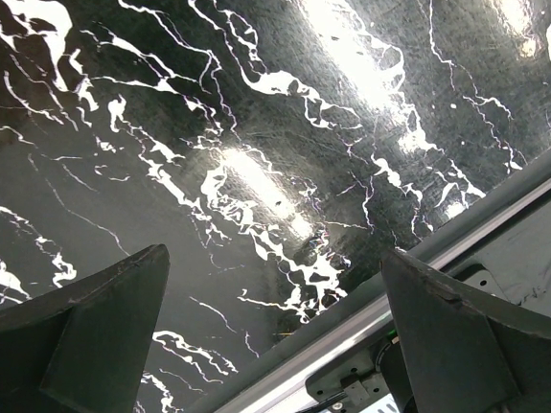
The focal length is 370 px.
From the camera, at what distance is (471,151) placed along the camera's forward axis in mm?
280

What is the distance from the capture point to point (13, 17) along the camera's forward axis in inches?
8.45

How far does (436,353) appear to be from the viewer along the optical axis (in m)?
0.100

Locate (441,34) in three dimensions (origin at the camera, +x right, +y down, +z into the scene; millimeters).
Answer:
(109, -114, 243)

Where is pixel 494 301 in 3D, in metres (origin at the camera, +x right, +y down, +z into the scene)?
(0.055, 0.024, 0.091)

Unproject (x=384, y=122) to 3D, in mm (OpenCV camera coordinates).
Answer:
(77, -60, 264)

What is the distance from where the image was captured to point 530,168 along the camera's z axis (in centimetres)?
29.8

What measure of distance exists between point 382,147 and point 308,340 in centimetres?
19.9

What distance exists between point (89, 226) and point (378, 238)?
0.220 meters

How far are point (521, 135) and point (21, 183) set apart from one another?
1.188 ft

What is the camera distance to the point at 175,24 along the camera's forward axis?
225 mm

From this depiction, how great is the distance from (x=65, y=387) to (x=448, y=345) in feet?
0.295

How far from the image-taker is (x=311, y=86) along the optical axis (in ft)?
0.814

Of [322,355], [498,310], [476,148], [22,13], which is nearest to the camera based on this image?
[498,310]

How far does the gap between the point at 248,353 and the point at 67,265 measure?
16.8cm

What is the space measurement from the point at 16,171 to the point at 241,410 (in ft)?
0.951

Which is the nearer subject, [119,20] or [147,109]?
[119,20]

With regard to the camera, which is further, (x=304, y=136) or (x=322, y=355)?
(x=322, y=355)

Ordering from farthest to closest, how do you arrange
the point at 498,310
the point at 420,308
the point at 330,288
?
the point at 330,288, the point at 420,308, the point at 498,310

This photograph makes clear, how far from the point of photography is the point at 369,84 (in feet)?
0.826

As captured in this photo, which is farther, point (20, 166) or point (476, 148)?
point (476, 148)

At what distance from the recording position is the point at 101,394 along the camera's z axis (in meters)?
0.095

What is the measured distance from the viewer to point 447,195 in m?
0.293
